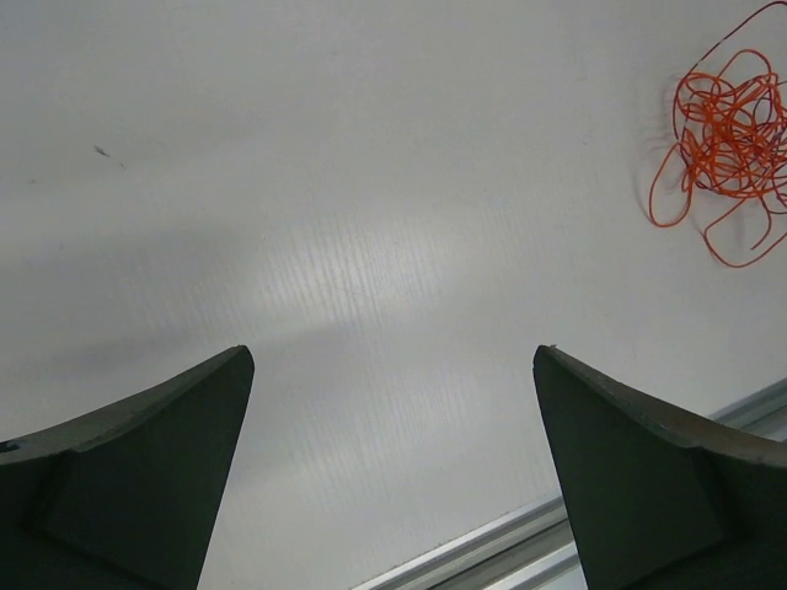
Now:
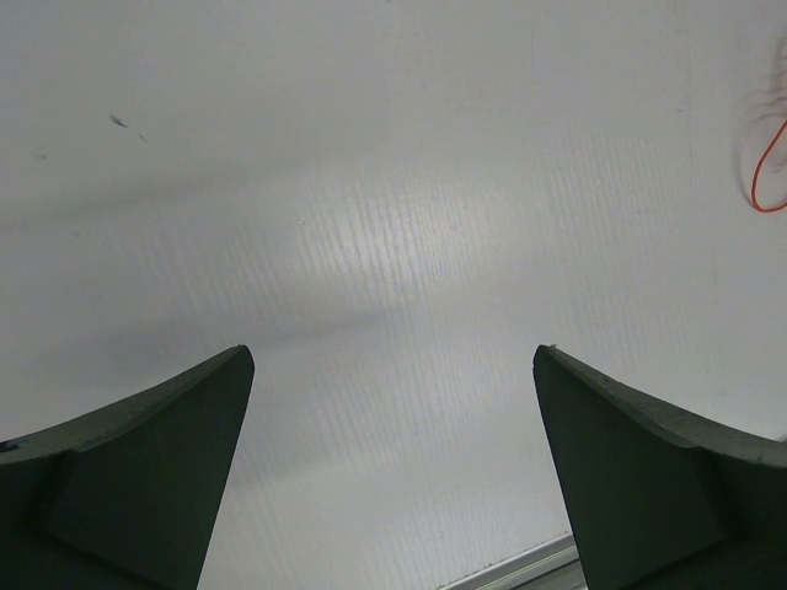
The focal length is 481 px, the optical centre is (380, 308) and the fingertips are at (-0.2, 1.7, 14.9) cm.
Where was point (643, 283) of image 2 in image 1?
[563, 289]
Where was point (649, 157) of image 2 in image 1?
[562, 182]
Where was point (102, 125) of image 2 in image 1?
[86, 154]
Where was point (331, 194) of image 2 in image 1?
[288, 214]
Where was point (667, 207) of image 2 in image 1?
[579, 223]
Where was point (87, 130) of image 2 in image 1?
[73, 158]
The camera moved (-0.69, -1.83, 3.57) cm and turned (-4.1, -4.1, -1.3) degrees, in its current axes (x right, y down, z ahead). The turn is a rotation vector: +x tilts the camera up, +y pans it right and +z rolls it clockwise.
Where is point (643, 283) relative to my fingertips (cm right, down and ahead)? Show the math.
Same point in image 1: (563, 289)
Lens distortion: small, but the shift is too small to rely on once the turn is undone
Depth ≈ 27.4 cm
Right of the camera ≈ 15.4 cm
Down from the camera ≈ -1.5 cm
From the fingertips = (right, down, depth) − fingertips = (15.4, -1.5, 27.4) − (-0.2, 1.7, 14.9) = (15.6, -3.2, 12.5) cm
Between the fingers? no
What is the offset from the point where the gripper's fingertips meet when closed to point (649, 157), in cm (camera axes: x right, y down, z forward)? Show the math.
Same point in image 1: (562, 182)
Lens distortion: too large to triangulate
Depth ≈ 26.7 cm
Right of the camera ≈ 15.5 cm
Down from the camera ≈ -8.6 cm
From the fingertips = (right, down, depth) − fingertips = (15.5, -8.6, 26.7) − (-0.2, 1.7, 14.9) = (15.7, -10.3, 11.8) cm
Between the fingers? no
